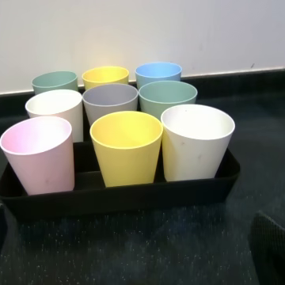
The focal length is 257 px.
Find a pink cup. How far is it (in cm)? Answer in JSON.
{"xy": [38, 154], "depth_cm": 26.3}
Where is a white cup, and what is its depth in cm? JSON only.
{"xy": [196, 141], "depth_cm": 27.3}
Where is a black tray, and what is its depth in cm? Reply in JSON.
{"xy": [104, 201], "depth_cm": 29.4}
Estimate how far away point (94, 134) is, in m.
0.303
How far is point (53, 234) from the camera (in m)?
0.293
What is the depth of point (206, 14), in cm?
51.6
